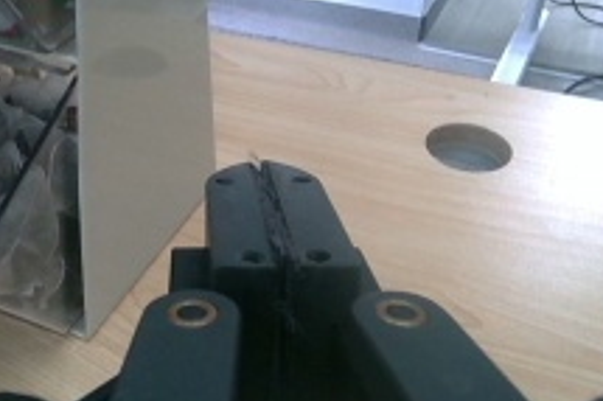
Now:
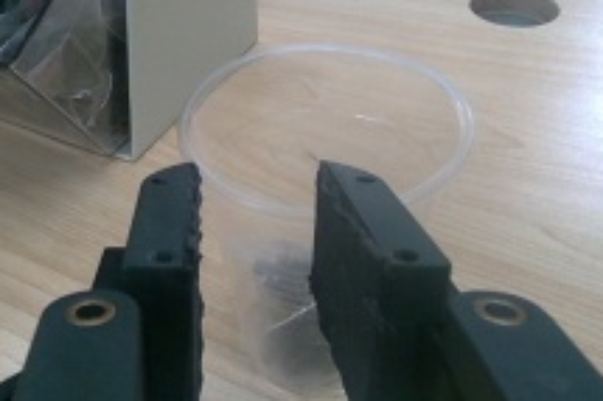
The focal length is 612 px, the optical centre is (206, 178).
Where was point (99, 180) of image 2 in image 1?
[51, 364]
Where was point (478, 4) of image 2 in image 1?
[433, 139]
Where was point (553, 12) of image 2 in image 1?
[506, 153]
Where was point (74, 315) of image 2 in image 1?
on the gripper
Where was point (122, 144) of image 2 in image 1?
[75, 321]
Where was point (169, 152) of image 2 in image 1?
[124, 327]
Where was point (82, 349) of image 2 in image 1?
on the gripper
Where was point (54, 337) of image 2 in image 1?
on the gripper
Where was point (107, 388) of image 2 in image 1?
on the gripper
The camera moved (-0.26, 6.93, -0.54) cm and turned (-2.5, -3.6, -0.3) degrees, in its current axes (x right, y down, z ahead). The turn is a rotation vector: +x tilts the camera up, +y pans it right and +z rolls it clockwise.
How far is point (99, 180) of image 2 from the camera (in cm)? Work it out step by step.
In image 1: (51, 364)
Lens distortion: small
With the camera's turn undone = (51, 364) rotated by (2.5, 3.6, 0.3) degrees = (92, 332)
Shift in y = 332 - 180 = 152 px
Pixels from centre = 332 - 178 = 154 px
Depth = (focal length · move down - pixels from centre · move ahead) / shift = (612 · 6.93 - 154 · (-0.54)) / 152 = (4241.16 - (-83.16)) / 152 = 4324.32 / 152 = 28.4 cm
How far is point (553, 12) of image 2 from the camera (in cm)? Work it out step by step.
In image 1: (506, 153)
Lens distortion: small
With the camera's turn undone = (506, 153) rotated by (2.5, 3.6, 0.3) degrees = (556, 127)
Shift in y = 127 - 12 = 115 px
Pixels from centre = 127 - 178 = -51 px
Depth = (focal length · move down - pixels from centre · move ahead) / shift = (612 · 6.93 - (-51) · (-0.54)) / 115 = (4241.16 - 27.54) / 115 = 4213.62 / 115 = 36.6 cm
